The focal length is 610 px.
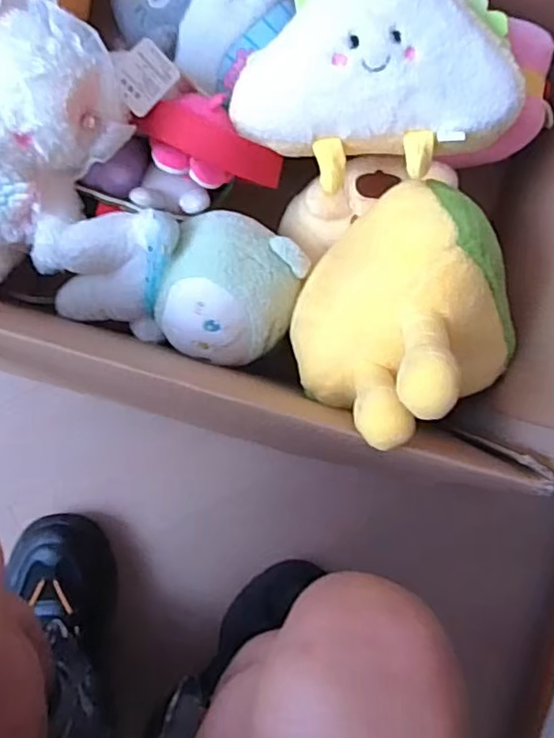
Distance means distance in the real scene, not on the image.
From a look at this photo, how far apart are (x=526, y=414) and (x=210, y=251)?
0.294 meters

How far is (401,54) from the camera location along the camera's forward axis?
16.67 inches

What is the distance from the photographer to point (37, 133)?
0.425m

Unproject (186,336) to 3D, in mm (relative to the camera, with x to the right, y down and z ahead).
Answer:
(-80, -34, 520)

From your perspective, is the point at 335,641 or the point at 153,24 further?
the point at 153,24

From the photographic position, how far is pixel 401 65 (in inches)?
16.72

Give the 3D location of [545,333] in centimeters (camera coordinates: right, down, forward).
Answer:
(22.4, -3.6, 51.6)

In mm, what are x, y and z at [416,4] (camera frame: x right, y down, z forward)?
(100, -270, 422)

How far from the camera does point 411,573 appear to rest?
79.0 centimetres

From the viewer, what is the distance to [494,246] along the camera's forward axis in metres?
0.439

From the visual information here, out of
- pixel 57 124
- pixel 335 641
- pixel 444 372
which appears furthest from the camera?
pixel 57 124

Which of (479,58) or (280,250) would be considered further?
(280,250)

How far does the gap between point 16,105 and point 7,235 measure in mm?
125

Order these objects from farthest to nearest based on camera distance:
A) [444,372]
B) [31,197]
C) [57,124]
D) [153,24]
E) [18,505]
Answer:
1. [18,505]
2. [153,24]
3. [31,197]
4. [57,124]
5. [444,372]

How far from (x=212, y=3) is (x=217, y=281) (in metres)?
0.260

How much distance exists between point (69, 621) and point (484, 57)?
604 mm

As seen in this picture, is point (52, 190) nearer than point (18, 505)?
Yes

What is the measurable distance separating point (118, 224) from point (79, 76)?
0.121 meters

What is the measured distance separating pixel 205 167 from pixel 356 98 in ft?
0.446

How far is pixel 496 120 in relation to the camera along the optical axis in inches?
17.37

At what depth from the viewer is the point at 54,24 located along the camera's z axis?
406 mm

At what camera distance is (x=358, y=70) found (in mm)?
430

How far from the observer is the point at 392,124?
44.9 centimetres
